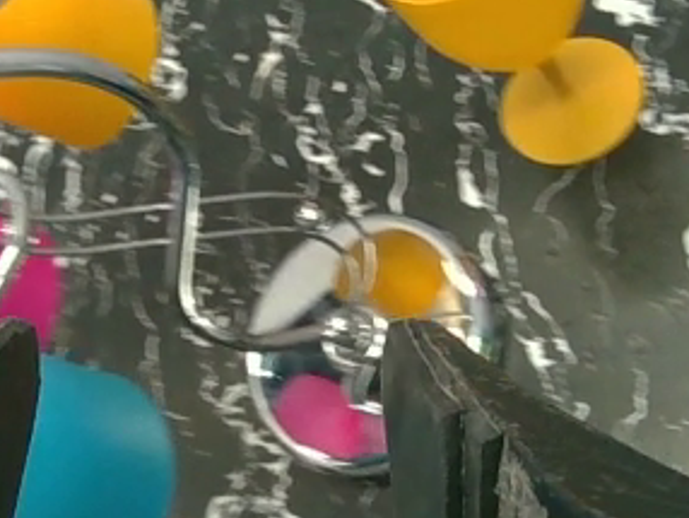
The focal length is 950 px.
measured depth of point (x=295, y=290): 529 millimetres
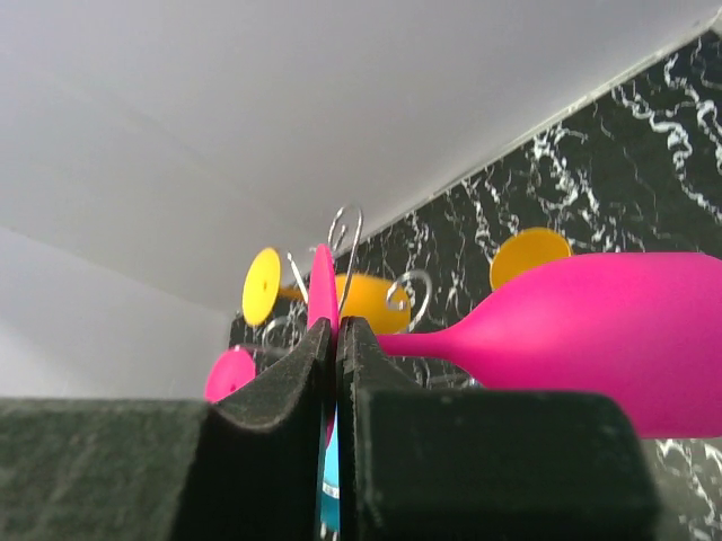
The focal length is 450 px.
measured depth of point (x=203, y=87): 678 millimetres
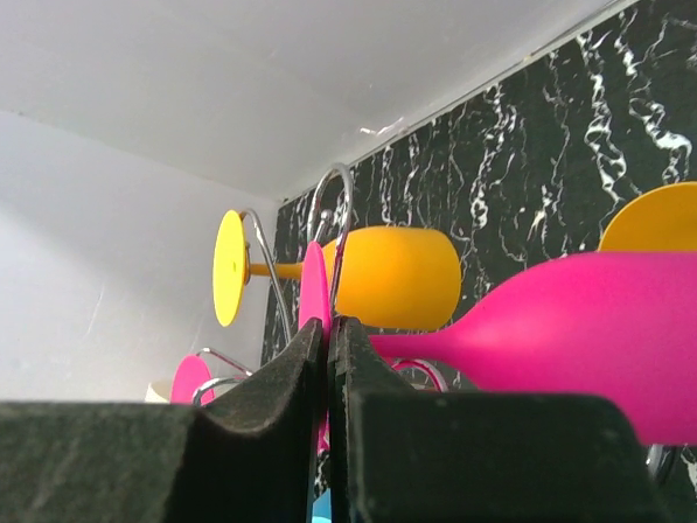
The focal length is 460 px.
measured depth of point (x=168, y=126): 835 millimetres
